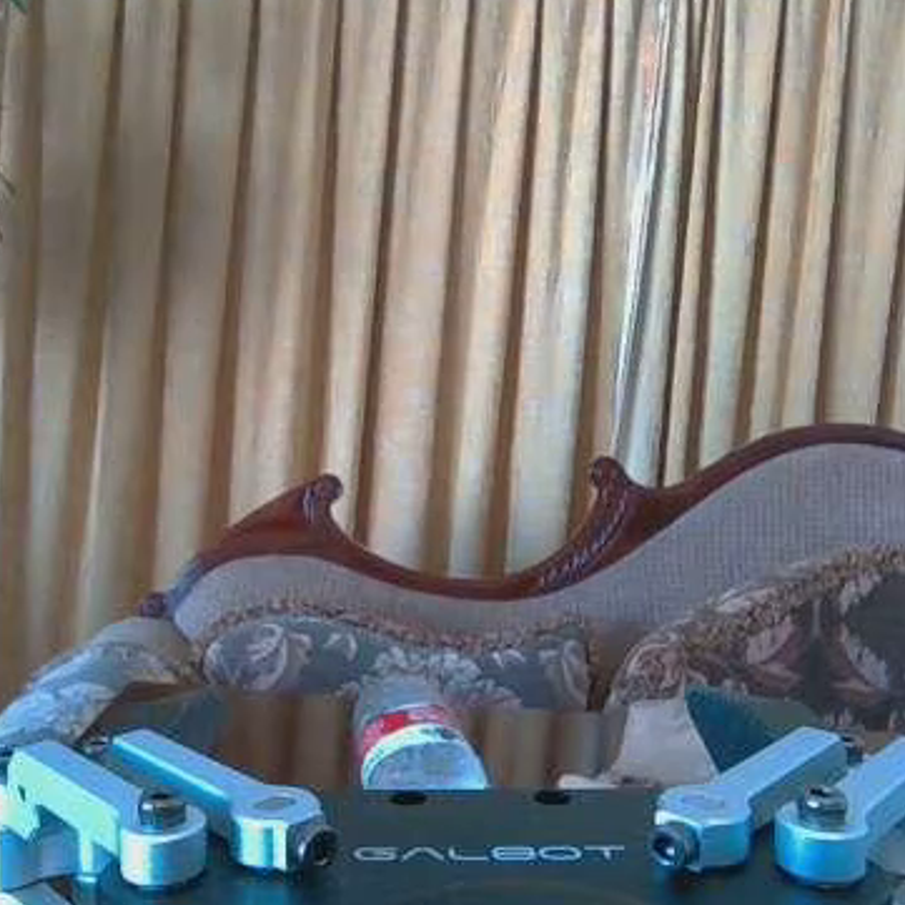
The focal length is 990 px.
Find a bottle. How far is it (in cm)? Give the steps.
Pixel: (412, 745)
Endpoints: (354, 732), (460, 732)
Size in pixels = 460 − 354 = 106 px
Real size ≈ 6.3 cm
Distance from the camera = focal length × real size / size in pixels = 990 × 6.3 / 106 = 58.8 cm
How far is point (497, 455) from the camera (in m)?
2.507
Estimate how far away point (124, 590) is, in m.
2.498
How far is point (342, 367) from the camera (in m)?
2.466
